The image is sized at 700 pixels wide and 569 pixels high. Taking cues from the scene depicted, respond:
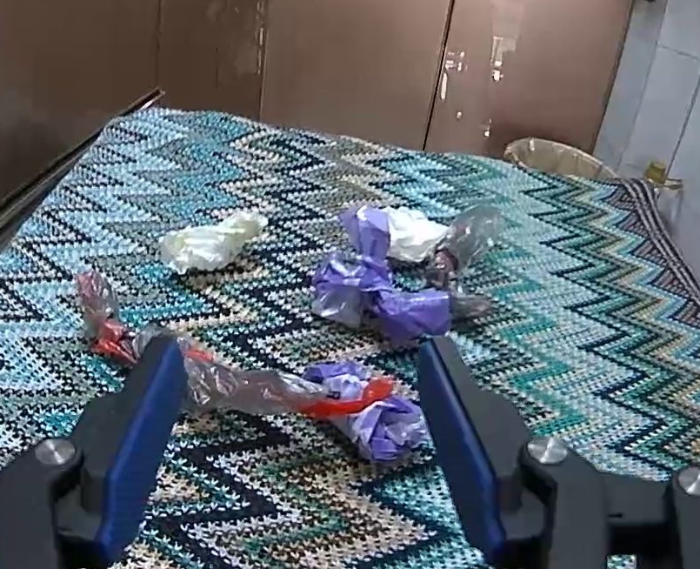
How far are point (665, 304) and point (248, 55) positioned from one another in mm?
1037

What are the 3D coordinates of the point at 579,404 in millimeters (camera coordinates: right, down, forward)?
(145, 80, 312)

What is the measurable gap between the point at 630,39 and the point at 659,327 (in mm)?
1024

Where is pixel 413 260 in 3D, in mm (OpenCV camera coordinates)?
(46, -17, 386)

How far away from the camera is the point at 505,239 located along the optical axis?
45.0cm

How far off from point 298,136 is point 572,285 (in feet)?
0.998

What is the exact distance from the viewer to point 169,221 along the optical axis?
396 millimetres

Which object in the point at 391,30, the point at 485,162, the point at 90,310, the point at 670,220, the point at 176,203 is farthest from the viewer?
the point at 391,30

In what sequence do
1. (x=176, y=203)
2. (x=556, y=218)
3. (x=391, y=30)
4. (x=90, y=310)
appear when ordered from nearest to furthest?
(x=90, y=310)
(x=176, y=203)
(x=556, y=218)
(x=391, y=30)

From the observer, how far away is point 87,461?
0.075m

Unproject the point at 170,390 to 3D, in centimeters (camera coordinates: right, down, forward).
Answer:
(-3.7, 2.3, 10.8)

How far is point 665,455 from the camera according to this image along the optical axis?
11.15 inches

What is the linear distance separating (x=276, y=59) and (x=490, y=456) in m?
1.346

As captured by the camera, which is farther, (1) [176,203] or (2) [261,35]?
(2) [261,35]

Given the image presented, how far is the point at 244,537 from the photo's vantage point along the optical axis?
22.0 centimetres

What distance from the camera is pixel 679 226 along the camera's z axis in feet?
3.461

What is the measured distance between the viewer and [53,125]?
0.495m

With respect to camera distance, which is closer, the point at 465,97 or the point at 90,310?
the point at 90,310

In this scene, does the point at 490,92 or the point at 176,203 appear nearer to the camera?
the point at 176,203

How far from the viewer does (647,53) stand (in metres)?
1.006

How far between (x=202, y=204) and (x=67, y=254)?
121mm

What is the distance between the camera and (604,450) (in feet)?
0.936

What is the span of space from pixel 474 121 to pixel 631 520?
1.339 metres
